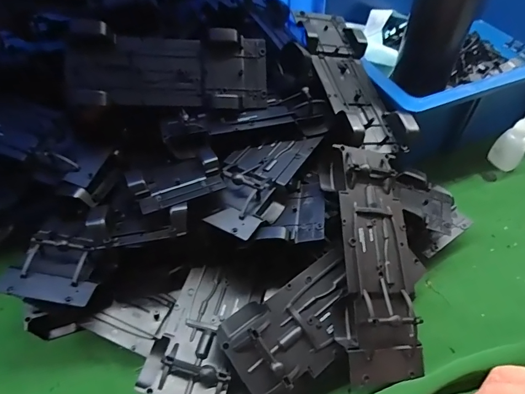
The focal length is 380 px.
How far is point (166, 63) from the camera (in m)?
0.372
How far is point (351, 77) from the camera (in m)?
0.394
